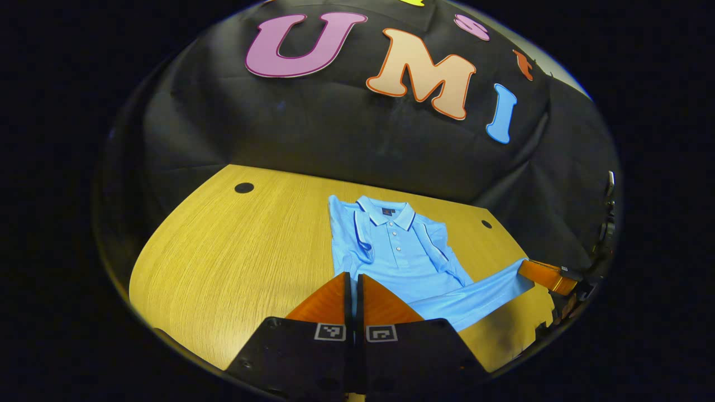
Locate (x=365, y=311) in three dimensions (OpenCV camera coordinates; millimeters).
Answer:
(4, 70, 86)

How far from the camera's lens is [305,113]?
0.389 metres

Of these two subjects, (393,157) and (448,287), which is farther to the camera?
(393,157)

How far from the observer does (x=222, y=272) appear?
19.5cm

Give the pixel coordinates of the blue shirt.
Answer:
(399, 254)

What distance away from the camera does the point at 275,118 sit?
0.384 meters

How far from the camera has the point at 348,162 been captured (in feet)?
1.635

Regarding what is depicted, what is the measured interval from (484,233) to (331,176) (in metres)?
0.538

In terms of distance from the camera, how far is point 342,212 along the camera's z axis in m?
0.404

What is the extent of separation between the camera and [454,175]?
0.555 m

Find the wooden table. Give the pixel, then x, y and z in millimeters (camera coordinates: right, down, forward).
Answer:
(234, 251), at (-204, 89, 236)

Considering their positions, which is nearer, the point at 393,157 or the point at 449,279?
the point at 449,279

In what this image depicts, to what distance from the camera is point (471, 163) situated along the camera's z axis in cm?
52.8

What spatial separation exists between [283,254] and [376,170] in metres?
0.379

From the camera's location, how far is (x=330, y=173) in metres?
0.518

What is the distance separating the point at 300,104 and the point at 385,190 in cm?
38.9

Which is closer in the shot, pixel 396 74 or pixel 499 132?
pixel 396 74

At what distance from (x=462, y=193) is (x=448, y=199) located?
67 millimetres

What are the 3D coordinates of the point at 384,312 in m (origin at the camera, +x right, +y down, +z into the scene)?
(0.015, 0.071, 0.084)
